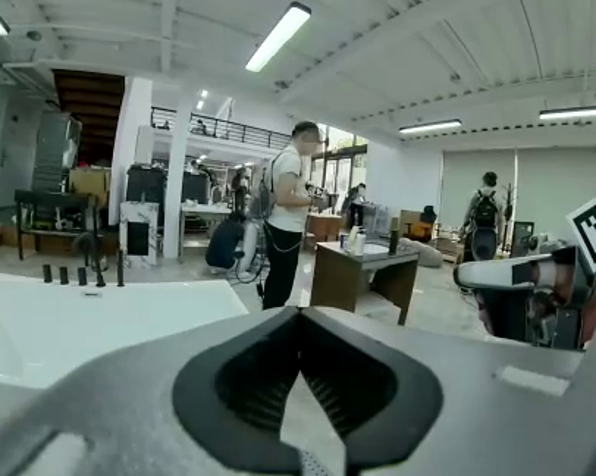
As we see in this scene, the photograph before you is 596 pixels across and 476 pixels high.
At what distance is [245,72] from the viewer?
8.814 feet

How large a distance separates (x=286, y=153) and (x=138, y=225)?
217.4cm

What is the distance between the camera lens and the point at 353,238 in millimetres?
1569

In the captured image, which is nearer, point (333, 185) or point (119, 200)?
point (119, 200)

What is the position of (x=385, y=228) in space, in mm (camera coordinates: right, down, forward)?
(2325, -214, 5696)

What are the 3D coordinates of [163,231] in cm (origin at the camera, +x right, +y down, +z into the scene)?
(-204.4, -4.9, 307.7)

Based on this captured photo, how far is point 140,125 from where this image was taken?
3.482m

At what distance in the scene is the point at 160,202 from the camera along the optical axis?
119.54 inches

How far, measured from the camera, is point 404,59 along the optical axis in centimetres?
196.0

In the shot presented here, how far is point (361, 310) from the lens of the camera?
72.82 inches

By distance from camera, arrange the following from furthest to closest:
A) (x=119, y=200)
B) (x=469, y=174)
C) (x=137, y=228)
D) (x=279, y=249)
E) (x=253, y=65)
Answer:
1. (x=469, y=174)
2. (x=119, y=200)
3. (x=137, y=228)
4. (x=253, y=65)
5. (x=279, y=249)

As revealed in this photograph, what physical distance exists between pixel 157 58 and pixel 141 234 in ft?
8.201

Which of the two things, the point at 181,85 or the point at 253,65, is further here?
the point at 181,85

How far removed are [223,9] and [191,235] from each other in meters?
3.074

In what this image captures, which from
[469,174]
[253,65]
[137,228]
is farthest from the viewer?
[469,174]

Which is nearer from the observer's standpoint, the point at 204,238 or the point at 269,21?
the point at 269,21

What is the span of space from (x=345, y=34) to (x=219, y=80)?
2074 millimetres

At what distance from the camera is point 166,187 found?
3.025 m

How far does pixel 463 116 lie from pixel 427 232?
2695 mm

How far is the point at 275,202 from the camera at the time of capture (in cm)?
139.5

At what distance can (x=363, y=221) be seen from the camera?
581.0 centimetres

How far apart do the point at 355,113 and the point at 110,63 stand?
4.351 meters

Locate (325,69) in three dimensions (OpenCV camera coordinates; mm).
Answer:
(350, -2055, 2230)
